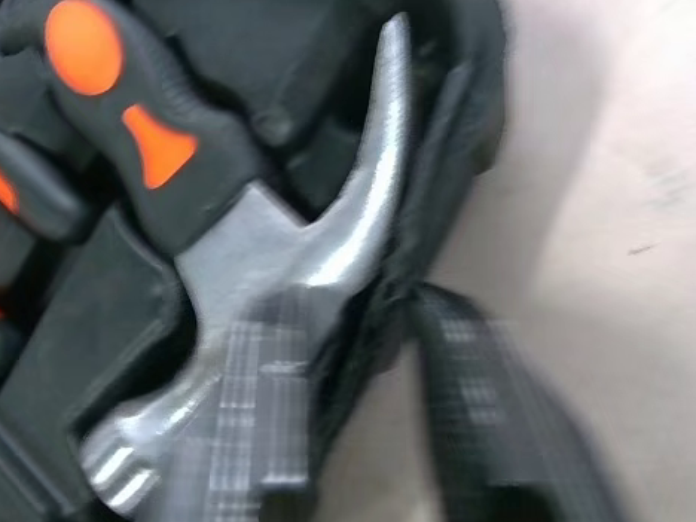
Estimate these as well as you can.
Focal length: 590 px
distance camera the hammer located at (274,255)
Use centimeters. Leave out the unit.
10.5

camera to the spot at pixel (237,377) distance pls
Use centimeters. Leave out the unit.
6.7

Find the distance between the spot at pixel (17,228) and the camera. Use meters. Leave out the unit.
0.132

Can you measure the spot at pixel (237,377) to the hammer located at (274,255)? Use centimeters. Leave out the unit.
4.1

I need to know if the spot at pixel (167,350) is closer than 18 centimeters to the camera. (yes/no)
yes

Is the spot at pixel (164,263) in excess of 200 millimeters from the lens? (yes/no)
no

